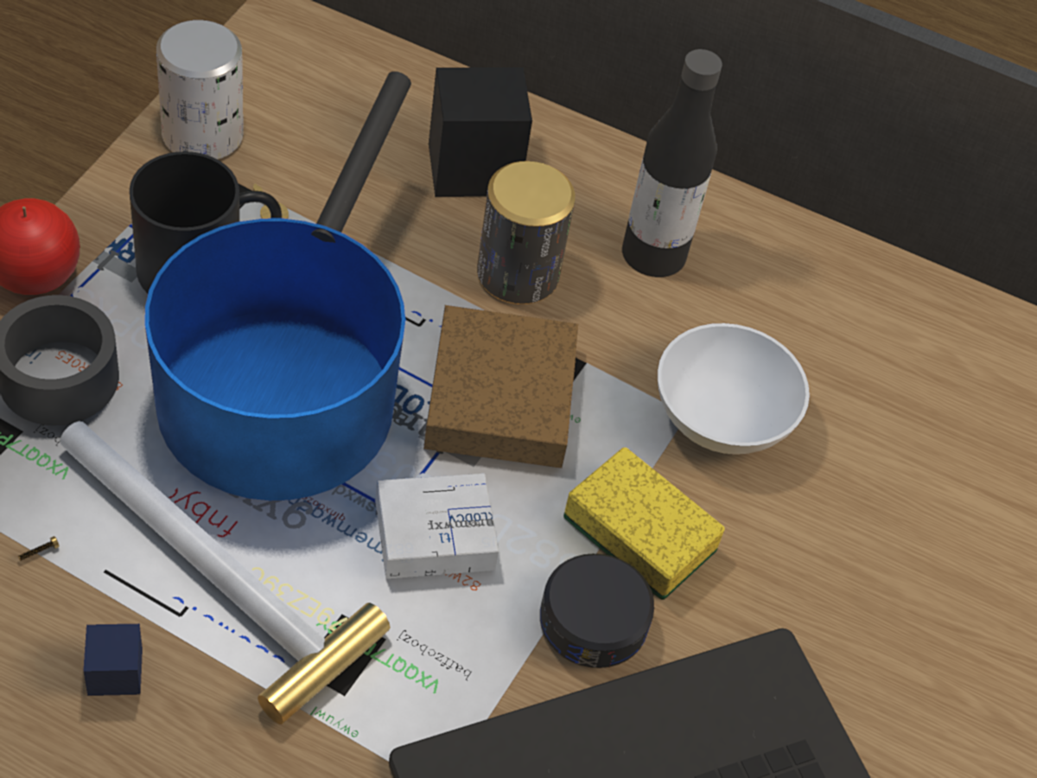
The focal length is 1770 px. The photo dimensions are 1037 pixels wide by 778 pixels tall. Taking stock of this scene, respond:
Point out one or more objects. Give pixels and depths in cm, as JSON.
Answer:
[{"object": "pot", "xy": [281, 342], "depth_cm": 149.6}]

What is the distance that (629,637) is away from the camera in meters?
1.325

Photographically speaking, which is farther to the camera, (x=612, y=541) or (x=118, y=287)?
(x=118, y=287)

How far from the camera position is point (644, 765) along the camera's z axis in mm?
1288

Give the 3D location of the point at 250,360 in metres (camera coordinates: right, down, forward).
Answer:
(-0.224, -0.023, 1.481)

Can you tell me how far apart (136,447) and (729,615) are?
49.0 centimetres

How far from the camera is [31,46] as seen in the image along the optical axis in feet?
9.164

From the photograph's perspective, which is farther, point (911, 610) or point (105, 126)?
point (105, 126)

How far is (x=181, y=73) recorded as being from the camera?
153.1 centimetres

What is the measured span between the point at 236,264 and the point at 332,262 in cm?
7.9

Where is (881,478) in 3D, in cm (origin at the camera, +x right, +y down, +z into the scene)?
(30.4, 7.5, 148.6)

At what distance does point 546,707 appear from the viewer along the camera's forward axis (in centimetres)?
130.8

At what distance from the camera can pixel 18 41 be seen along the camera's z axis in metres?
2.796

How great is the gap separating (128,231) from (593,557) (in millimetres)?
518

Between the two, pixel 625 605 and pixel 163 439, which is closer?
pixel 625 605

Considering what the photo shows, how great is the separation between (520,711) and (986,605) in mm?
396

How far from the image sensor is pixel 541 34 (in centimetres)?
181.8

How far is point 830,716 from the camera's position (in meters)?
1.330
